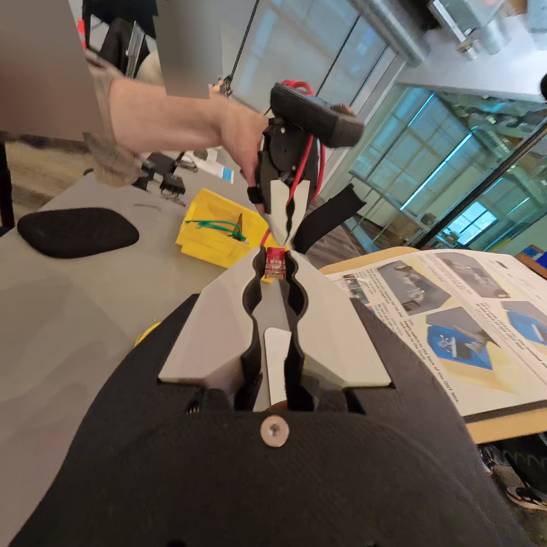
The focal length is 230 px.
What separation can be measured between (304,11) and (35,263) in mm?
5461

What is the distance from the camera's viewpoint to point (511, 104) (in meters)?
3.212

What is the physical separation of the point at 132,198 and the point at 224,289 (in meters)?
0.700

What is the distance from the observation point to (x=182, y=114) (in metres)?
0.280

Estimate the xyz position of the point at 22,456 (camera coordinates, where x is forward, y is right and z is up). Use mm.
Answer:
(240, -262, -191)

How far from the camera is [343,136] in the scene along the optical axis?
207 millimetres

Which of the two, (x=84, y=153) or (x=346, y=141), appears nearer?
(x=346, y=141)

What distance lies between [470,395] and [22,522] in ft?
1.601

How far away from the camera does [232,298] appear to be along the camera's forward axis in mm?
93

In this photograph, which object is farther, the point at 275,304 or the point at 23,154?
the point at 23,154

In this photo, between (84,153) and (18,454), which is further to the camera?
(84,153)

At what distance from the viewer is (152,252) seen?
539 millimetres

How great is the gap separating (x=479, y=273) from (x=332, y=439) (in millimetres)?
532

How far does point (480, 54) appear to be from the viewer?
9.492 feet

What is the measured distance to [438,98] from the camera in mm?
4743

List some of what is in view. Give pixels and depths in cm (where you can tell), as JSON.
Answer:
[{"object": "grey table", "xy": [74, 310], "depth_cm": 36.3}, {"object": "red ethernet plug", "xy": [275, 265], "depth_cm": 13.4}, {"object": "red cord", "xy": [301, 165]}, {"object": "printed instruction sheet", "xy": [444, 319], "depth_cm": 35.8}, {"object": "yellow bin", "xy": [216, 234], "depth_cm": 54.5}]

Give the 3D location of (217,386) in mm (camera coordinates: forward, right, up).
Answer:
(64, -16, -32)

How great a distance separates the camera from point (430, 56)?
11.743ft
